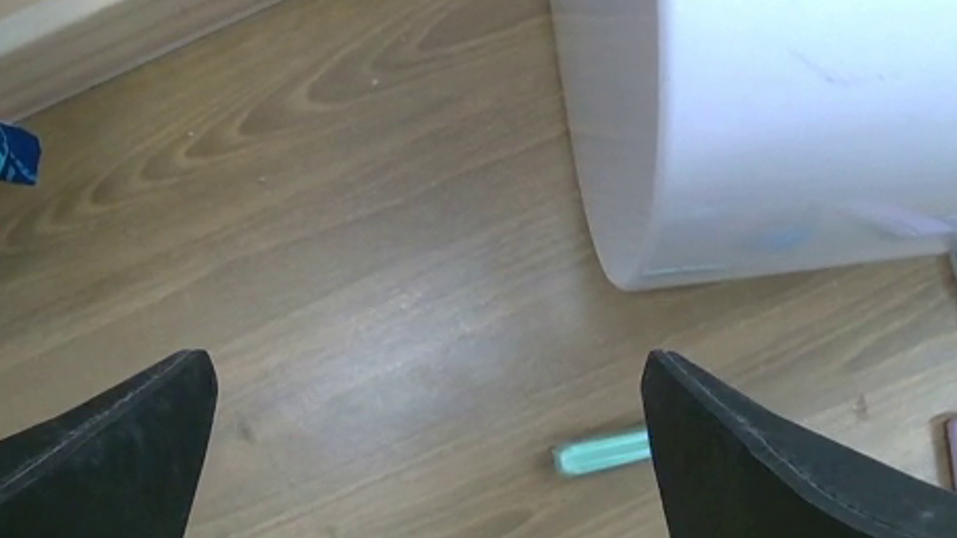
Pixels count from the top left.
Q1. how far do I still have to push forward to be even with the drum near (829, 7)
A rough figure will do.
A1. Approximately 4 cm.

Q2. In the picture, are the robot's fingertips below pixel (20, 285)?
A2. Yes.

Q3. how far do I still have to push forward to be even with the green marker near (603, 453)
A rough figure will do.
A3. Approximately 7 cm.

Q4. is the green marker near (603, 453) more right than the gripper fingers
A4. yes

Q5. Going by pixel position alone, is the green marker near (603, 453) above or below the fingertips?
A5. Below.

